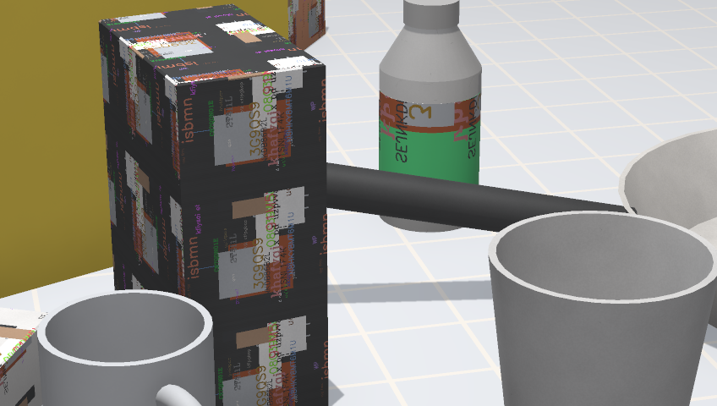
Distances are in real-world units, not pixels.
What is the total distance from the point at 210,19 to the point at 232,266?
11.7 centimetres

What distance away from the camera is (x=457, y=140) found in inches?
35.88

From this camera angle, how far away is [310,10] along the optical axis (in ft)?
4.09

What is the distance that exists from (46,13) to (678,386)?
0.36m

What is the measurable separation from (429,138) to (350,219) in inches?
2.83

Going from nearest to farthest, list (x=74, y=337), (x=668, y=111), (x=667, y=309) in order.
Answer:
(x=667, y=309)
(x=74, y=337)
(x=668, y=111)

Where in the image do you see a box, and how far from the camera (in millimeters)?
[224, 189], 685 millimeters

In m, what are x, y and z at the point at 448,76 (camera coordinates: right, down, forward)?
(0.048, -0.067, 0.897)

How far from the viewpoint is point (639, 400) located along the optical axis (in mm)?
622

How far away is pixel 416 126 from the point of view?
90.6 centimetres

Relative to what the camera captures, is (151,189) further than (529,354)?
Yes

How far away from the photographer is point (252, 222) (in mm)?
695

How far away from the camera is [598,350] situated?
0.61 meters

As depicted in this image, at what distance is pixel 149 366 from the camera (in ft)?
2.00

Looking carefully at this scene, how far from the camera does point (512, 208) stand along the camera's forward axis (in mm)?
826

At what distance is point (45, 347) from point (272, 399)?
0.450 ft

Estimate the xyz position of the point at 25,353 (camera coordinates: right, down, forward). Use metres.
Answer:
(-0.142, 0.064, 0.723)

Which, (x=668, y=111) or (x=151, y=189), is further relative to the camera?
(x=668, y=111)
